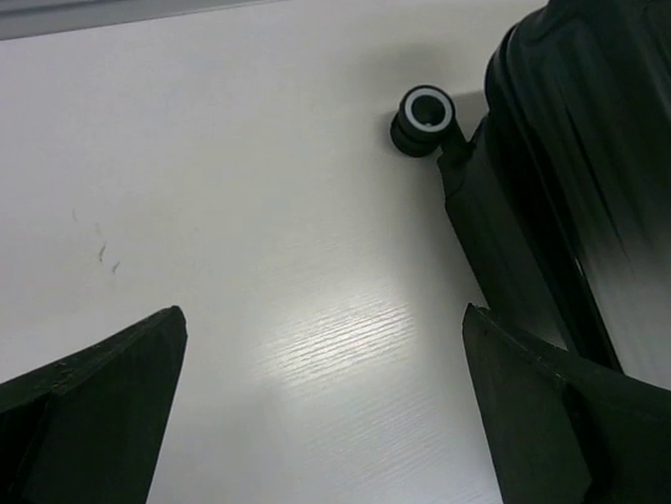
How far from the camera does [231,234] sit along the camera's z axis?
0.43m

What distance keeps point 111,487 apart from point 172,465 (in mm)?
302

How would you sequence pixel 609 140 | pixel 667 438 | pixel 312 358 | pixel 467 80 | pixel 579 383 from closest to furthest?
pixel 667 438
pixel 579 383
pixel 609 140
pixel 312 358
pixel 467 80

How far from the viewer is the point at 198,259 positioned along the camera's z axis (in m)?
0.42

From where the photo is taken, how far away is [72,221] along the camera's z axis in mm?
405

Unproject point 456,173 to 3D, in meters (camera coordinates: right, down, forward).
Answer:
(0.114, -0.073, 0.448)

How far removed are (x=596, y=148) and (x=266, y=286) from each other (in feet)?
0.90

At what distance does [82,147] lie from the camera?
423 mm

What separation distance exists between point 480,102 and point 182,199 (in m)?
0.34

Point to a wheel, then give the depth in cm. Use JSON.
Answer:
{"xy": [423, 112], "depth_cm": 46.3}

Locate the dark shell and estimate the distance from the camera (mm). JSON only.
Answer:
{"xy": [610, 172], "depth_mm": 297}

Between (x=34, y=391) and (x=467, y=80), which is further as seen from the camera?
(x=467, y=80)

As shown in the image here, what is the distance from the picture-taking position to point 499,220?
15.49 inches

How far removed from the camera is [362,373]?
0.42 metres

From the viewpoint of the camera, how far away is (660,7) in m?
0.30

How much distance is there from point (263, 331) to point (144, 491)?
295 mm

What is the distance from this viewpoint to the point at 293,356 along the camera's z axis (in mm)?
413

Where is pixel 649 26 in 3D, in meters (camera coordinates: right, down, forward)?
(0.193, -0.139, 0.290)
